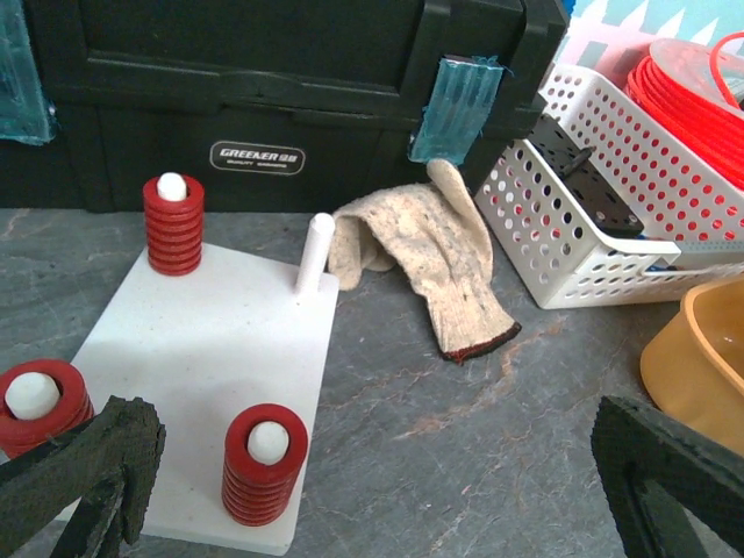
Before approaching the black toolbox at 287,104, the arm must first move 56 millimetres to the left and 53 millimetres up.
In this image, the smaller red spring at 257,488 sits on the gripper's left.
In the left-right direction, the white base plate at 215,342 is displaced from the claw by 91 millimetres to the left.
Along where the gripper points, the separation between its tips and the black toolbox at 287,104 is 209 millimetres.
Taken left-right from the claw, the bare white peg at 321,229 is located 33 millimetres to the left.
In the pointing direction, the distance still to close between the jaws and the smaller red spring at 257,488 is 42 millimetres.
